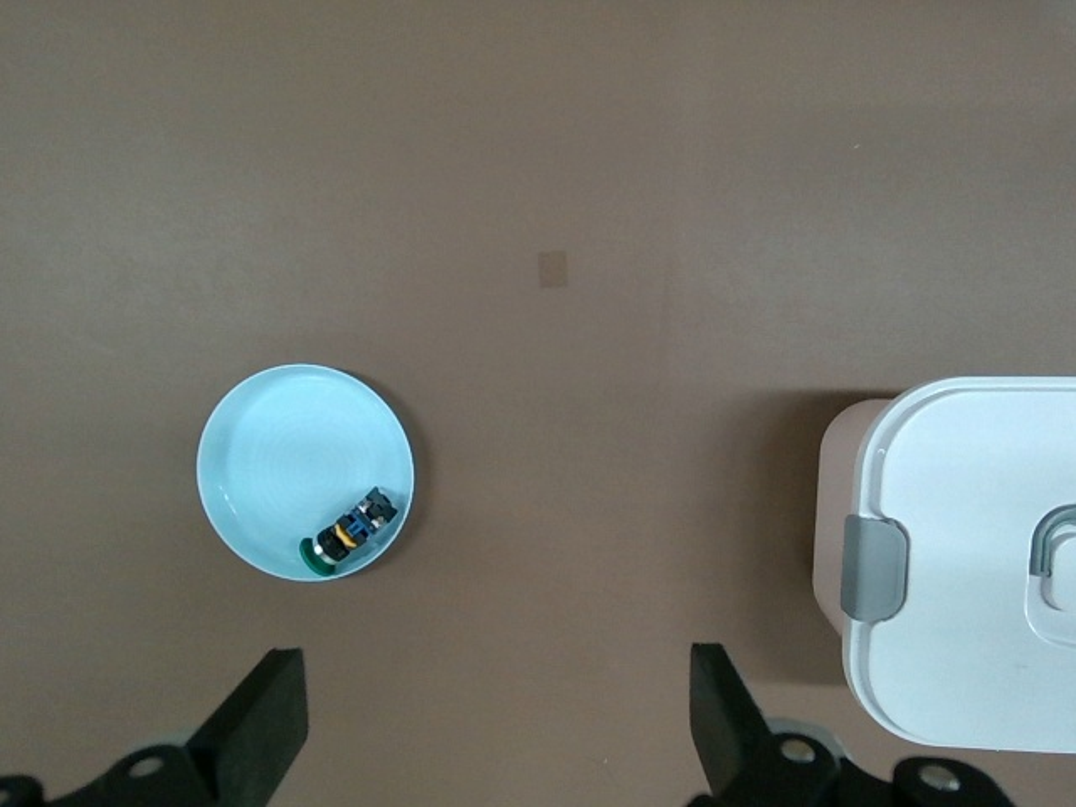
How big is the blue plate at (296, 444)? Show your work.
True span ~ 18.4 cm
Edges: (305, 365), (305, 580)
Span in the image = 580 - 365 = 215 px
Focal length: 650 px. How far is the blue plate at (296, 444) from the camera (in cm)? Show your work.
Distance = focal length * true span / span in the image = 650 * 18.4 / 215 = 55.6 cm
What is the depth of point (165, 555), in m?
0.577
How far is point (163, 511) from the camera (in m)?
0.574
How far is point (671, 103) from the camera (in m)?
0.529
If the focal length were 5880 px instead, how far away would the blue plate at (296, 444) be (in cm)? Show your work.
Distance = focal length * true span / span in the image = 5880 * 18.4 / 215 = 503.2 cm
